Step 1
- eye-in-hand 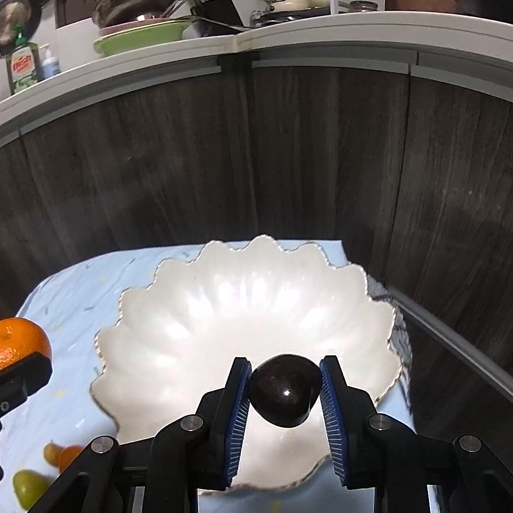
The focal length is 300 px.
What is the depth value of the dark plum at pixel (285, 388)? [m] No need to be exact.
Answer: Roughly 0.10 meters.
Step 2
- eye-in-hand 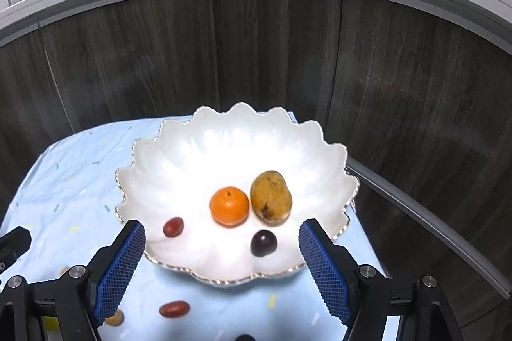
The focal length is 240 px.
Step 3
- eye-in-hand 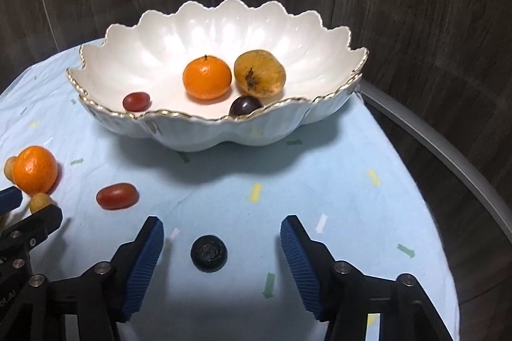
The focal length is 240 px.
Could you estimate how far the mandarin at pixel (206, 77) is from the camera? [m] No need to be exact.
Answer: Roughly 0.21 meters.
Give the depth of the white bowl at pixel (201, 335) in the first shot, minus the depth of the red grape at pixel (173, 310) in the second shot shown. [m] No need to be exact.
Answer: 0.14 meters.
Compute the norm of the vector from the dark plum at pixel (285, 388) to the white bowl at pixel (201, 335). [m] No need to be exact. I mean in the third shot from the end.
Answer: Roughly 0.26 meters.
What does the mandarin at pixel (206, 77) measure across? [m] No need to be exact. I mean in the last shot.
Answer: Roughly 0.04 meters.
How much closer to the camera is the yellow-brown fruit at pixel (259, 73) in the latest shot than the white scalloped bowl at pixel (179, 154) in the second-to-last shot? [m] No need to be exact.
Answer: 0.17 meters.
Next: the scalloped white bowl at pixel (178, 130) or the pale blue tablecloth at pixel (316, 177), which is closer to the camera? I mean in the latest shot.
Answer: The scalloped white bowl.
